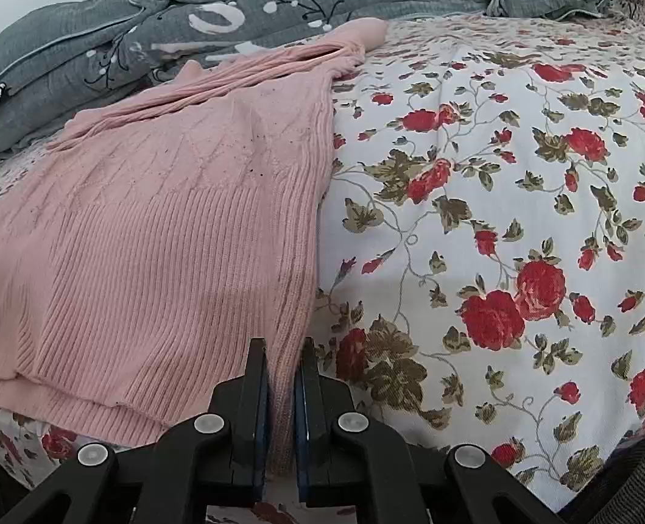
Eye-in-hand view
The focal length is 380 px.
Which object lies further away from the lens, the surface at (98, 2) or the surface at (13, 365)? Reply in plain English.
It would be the surface at (98, 2).

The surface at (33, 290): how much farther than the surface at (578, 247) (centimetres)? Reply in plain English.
It's 4.1 cm deeper.

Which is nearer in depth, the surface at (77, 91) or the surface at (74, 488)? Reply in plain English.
That would be the surface at (74, 488).

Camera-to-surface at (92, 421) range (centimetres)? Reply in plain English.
The camera is 12.3 cm from the surface at (92, 421).

